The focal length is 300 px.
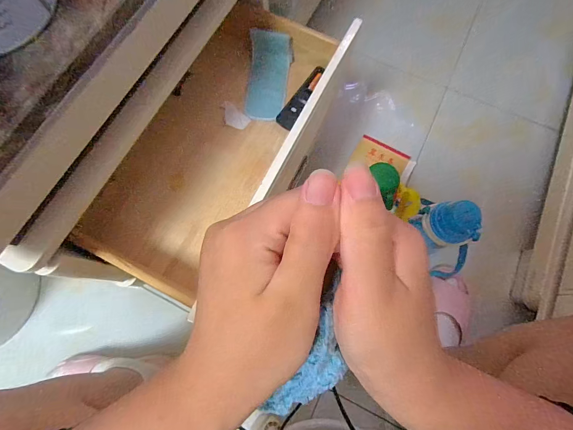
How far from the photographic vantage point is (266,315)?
0.393ft

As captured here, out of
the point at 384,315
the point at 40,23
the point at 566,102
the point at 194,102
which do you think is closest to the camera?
the point at 384,315

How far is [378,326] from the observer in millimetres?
123

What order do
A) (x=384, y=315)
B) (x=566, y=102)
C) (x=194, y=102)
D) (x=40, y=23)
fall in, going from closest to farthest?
(x=384, y=315), (x=40, y=23), (x=194, y=102), (x=566, y=102)

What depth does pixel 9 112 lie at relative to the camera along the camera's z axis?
9.98 inches

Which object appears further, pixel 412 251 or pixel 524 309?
pixel 524 309

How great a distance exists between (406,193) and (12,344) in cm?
82.9

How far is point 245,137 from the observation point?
565mm

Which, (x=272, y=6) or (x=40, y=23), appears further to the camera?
(x=272, y=6)

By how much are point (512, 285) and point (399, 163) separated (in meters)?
0.355

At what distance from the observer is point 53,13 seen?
0.278 meters

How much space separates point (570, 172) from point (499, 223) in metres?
0.177

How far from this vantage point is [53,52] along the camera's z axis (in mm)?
272

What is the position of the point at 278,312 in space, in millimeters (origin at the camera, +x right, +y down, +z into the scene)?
(-3, 39, 120)

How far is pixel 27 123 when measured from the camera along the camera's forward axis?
0.265 m

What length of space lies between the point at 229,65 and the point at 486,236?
0.744 metres

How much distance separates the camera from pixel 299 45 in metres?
0.588

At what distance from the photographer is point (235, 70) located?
61.0cm

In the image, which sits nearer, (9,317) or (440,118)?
(9,317)

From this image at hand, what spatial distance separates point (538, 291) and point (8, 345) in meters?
1.034

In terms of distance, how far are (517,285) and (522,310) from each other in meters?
0.052

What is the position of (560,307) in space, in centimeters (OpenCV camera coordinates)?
(47.6, 16.1, 52.1)

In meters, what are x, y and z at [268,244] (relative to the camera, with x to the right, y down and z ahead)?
(-0.007, 0.012, 0.126)
